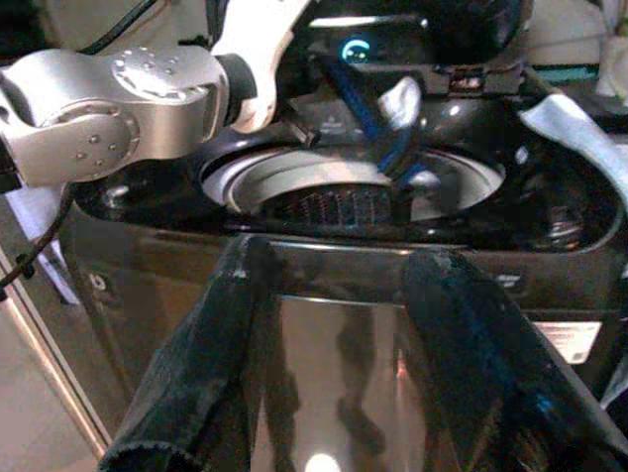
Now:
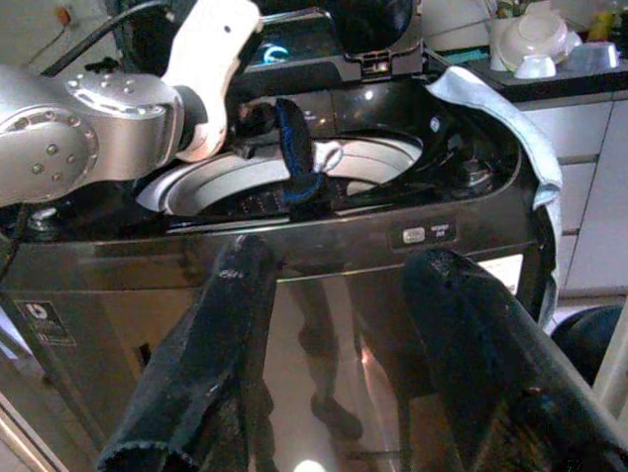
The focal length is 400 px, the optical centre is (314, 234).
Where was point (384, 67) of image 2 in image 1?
[476, 83]
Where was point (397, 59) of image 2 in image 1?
[492, 77]
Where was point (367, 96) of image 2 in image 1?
[452, 111]
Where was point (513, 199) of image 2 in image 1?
[601, 262]
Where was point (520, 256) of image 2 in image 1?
[597, 324]
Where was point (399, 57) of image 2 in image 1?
[495, 74]
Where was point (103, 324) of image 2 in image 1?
[152, 305]
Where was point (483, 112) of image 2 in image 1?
[583, 154]
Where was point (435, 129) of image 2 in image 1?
[521, 160]
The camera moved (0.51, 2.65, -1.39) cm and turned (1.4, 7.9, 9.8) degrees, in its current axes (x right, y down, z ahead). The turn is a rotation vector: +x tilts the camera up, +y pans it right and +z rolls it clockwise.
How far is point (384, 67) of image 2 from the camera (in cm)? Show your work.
Same point in image 1: (476, 83)
Lens distortion: small
Corrected for the turn = (476, 83) rotated by (-1.4, -7.9, -9.8) degrees = (389, 80)
Parallax in y = 80 - 67 = 13 px
Pixels from centre = 80 - 234 = -154 px
Depth = (focal length * move down - pixels from centre * move ahead) / parallax = (400 * 2.65 - (-154) * (-1.39)) / 13 = (1060 - 214.06) / 13 = 845.94 / 13 = 65.1 cm
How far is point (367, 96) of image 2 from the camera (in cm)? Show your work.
Same point in image 1: (452, 111)
Lens distortion: small
Corrected for the turn = (452, 111) rotated by (-1.4, -7.9, -9.8) degrees = (371, 109)
Parallax in y = 109 - 96 = 13 px
Pixels from centre = 109 - 234 = -125 px
Depth = (focal length * move down - pixels from centre * move ahead) / parallax = (400 * 2.65 - (-125) * (-1.39)) / 13 = (1060 - 173.75) / 13 = 886.25 / 13 = 68.2 cm
